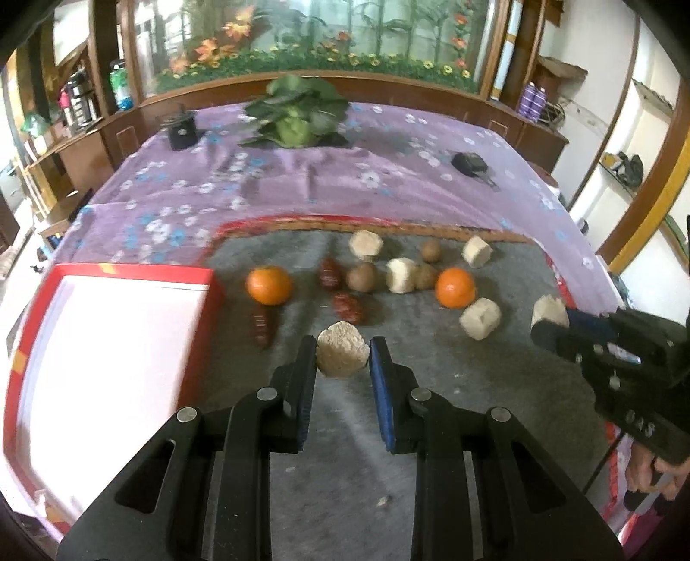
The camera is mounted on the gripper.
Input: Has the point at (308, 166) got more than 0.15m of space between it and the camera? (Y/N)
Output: Y
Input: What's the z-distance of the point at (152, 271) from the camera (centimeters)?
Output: 18.6cm
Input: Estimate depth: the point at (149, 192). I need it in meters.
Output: 0.298m
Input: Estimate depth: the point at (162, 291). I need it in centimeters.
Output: 19.7cm
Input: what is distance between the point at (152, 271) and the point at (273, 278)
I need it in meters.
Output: 0.113m
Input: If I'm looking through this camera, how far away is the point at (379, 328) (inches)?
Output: 7.8in
